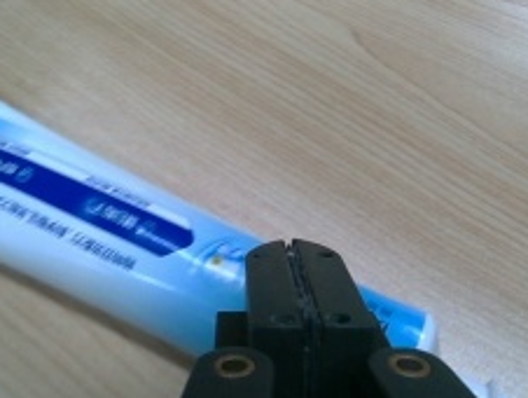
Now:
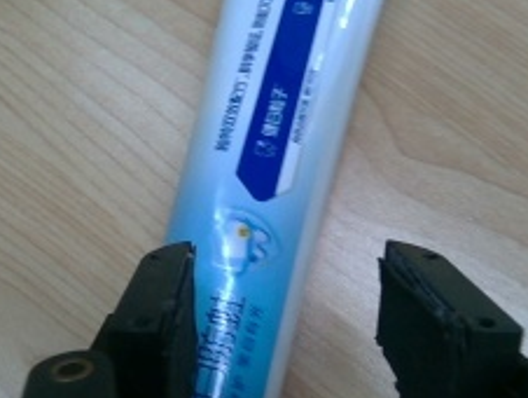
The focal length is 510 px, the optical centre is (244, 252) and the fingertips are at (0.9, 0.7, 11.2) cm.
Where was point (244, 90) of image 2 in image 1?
[82, 236]
